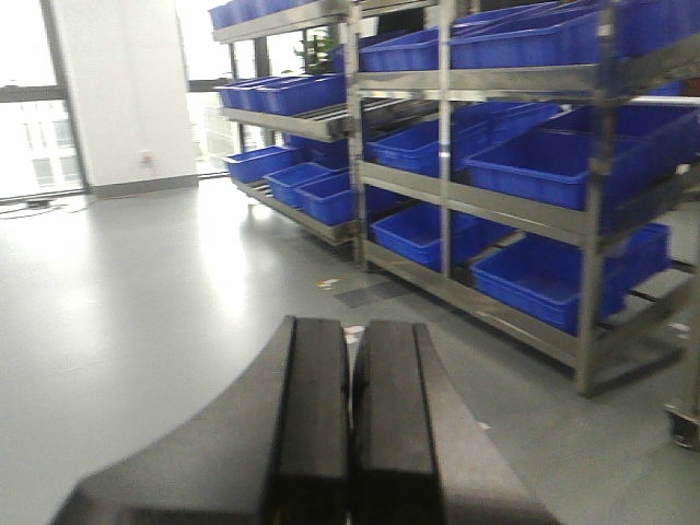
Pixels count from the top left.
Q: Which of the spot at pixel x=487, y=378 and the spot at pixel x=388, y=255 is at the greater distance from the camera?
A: spot at pixel x=388, y=255
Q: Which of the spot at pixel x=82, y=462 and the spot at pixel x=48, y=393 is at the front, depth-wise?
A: spot at pixel x=82, y=462
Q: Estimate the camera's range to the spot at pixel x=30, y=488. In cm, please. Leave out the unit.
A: 133
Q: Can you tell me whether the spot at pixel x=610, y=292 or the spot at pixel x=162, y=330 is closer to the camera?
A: spot at pixel x=610, y=292
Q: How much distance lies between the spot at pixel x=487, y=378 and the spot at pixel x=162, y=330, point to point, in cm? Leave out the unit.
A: 119
